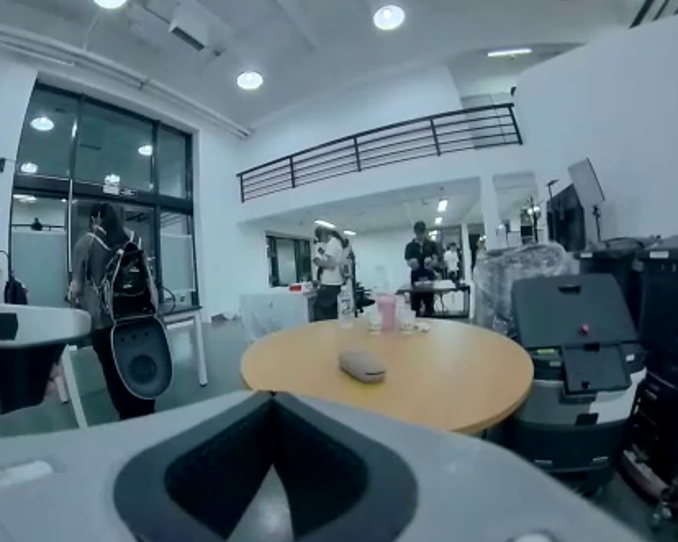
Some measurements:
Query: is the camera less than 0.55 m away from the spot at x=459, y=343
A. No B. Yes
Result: A
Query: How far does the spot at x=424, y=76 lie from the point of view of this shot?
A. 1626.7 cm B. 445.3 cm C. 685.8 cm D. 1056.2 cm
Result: B
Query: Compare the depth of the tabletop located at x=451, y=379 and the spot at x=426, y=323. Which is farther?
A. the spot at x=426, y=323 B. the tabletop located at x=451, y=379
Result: A
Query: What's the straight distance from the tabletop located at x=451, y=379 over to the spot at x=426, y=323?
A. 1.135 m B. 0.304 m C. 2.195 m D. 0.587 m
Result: D
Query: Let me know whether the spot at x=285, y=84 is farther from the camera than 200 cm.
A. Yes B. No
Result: A
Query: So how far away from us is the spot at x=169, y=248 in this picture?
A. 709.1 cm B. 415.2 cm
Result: B
